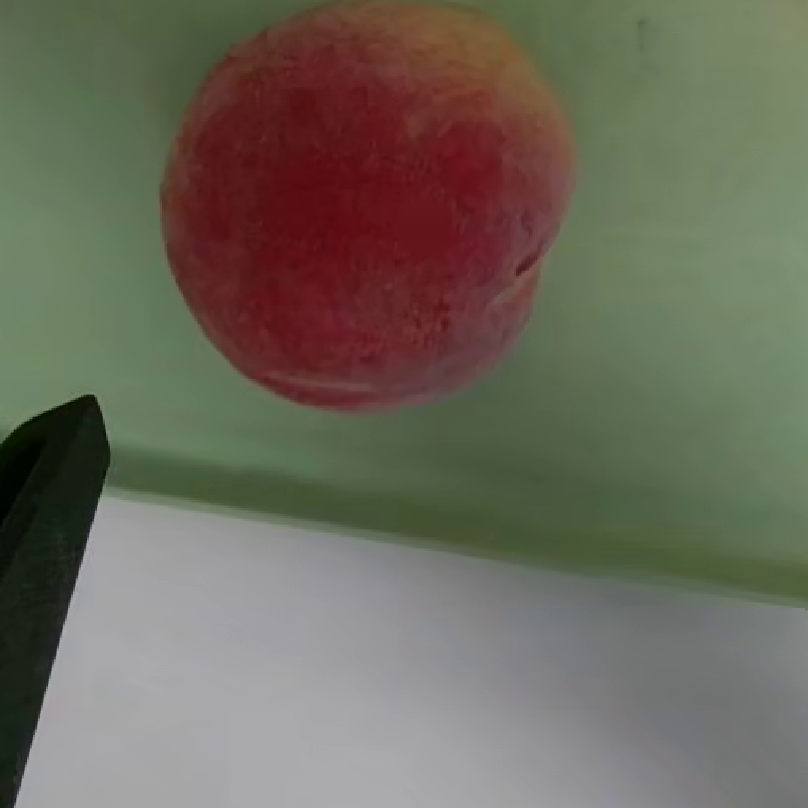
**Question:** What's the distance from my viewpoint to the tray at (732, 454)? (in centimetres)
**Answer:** Around 23.5 centimetres

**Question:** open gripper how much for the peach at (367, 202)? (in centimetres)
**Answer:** Around 6.2 centimetres

